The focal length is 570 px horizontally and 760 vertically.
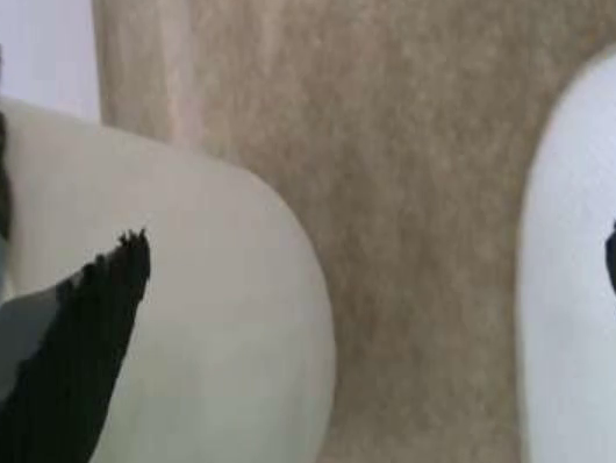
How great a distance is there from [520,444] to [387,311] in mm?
113

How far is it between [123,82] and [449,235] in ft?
1.723

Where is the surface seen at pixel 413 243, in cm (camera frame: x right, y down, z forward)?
(7.1, 0.6, 37.4)

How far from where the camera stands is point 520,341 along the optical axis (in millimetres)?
304

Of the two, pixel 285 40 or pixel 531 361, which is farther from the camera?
pixel 285 40

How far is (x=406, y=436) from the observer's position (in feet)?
1.234

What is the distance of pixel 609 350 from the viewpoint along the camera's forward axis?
0.245 meters

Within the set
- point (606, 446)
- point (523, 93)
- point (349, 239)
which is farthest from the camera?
point (349, 239)

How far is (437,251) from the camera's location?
1.180 ft

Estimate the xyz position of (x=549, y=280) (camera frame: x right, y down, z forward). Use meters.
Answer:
(0.124, 0.019, 0.284)

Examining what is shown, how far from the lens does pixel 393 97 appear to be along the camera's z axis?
0.389 metres

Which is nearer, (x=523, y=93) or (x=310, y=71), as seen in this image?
(x=523, y=93)

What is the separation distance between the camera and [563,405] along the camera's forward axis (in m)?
0.271

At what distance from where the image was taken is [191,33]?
606 mm

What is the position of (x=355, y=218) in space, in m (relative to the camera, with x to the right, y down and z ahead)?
(0.035, -0.007, 0.416)

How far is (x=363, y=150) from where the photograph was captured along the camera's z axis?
0.410 metres

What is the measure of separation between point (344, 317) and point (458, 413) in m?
0.108

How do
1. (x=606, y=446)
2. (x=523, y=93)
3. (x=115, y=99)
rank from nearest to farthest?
(x=606, y=446) < (x=523, y=93) < (x=115, y=99)

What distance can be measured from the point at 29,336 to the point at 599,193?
0.810ft

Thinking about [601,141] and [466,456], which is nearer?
[601,141]

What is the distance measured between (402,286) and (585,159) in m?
0.144

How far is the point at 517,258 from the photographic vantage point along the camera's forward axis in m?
0.309

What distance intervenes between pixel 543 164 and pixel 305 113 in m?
0.214
